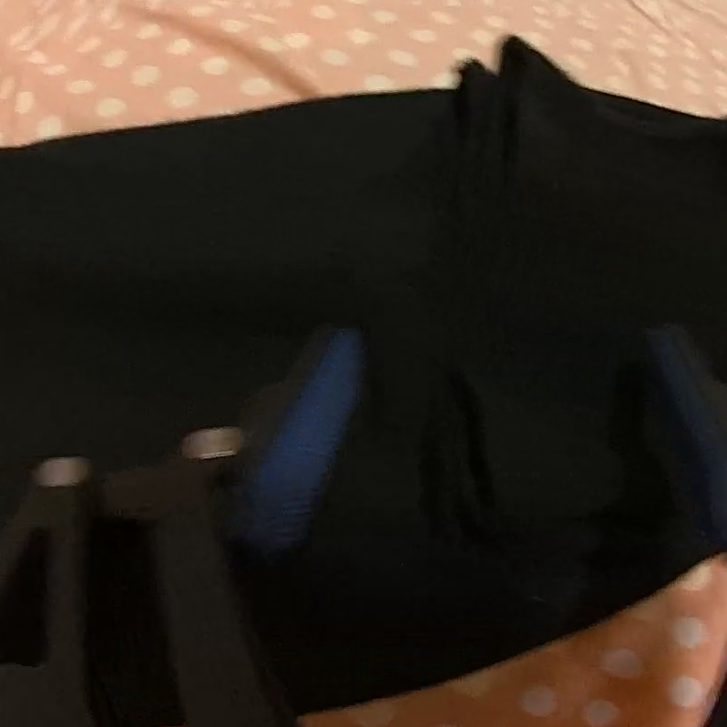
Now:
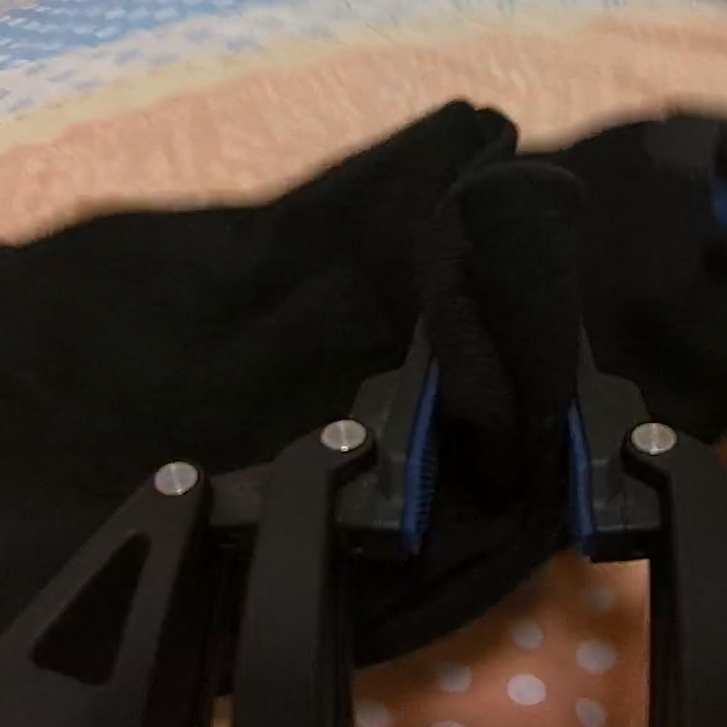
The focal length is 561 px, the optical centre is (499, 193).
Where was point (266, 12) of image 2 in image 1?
out of view
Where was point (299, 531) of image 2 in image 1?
on the gripper
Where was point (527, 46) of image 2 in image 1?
out of view
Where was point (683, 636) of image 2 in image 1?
on the gripper
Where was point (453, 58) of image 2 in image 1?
out of view
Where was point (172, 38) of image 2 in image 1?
out of view
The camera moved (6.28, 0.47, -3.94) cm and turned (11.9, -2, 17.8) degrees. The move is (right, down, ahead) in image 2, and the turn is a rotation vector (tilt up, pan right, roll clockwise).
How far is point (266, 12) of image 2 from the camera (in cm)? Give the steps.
Match in image 1: out of view, so can't triangulate
Depth by eye: about 53.9 cm
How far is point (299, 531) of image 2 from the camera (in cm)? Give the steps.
Match in image 1: it moves with the camera, so can't triangulate
Depth by eye: about 5.5 cm
